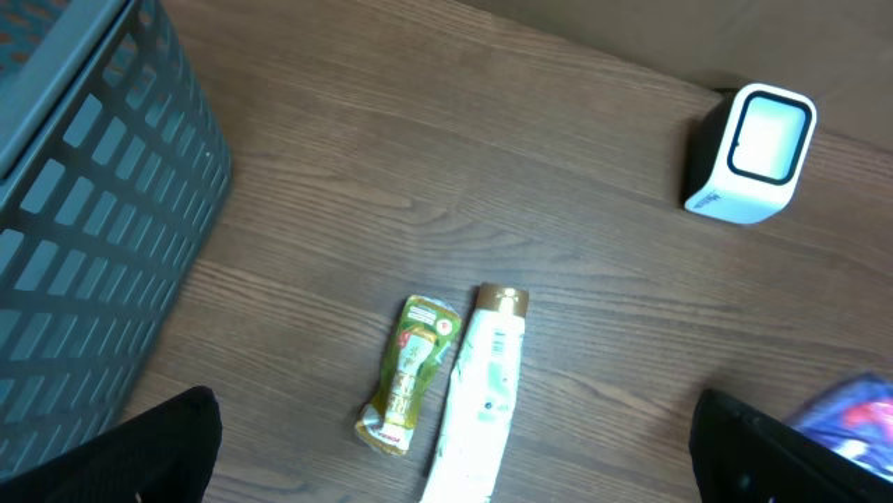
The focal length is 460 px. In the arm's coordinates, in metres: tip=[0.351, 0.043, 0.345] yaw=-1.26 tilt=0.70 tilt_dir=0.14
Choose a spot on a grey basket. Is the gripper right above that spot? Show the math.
Grey basket: pixel (116, 152)
Going straight down, the gripper lands at: (397, 375)
Offset right in the image ≈ -0.165 m
Offset up in the image ≈ 0.122 m
Image right, in the arm's axes = (cos(yaw), sin(yaw)) = (cos(-1.26), sin(-1.26)) = (0.306, -0.952)
Image up, in the arm's axes = (-sin(yaw), cos(yaw)) = (0.952, 0.306)
Move = offset right × image right + offset up × image up = -0.165 × (0.306, -0.952) + 0.122 × (0.952, 0.306) = (0.066, 0.194) m
Goal = tip + move = (0.351, 0.043) + (0.066, 0.194) = (0.417, 0.237) m
Distance to move = √(0.066² + 0.194²) = 0.205 m
Lined up (within 0.02 m)? 0.205 ≥ 0.02, so no
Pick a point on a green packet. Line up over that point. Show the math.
Green packet: pixel (429, 326)
Going straight down, the gripper lands at: (397, 375)
Offset right in the image ≈ 0.026 m
Offset up in the image ≈ 0.041 m
Image right, in the arm's axes = (cos(yaw), sin(yaw)) = (cos(-1.26), sin(-1.26)) = (0.306, -0.952)
Image up, in the arm's axes = (-sin(yaw), cos(yaw)) = (0.952, 0.306)
Move = offset right × image right + offset up × image up = 0.026 × (0.306, -0.952) + 0.041 × (0.952, 0.306) = (0.047, -0.012) m
Goal = tip + move = (0.351, 0.043) + (0.047, -0.012) = (0.398, 0.031) m
Distance to move = √(0.047² + (-0.012)²) = 0.049 m
Lined up to begin with (within 0.02 m)? 0.049 ≥ 0.02, so no
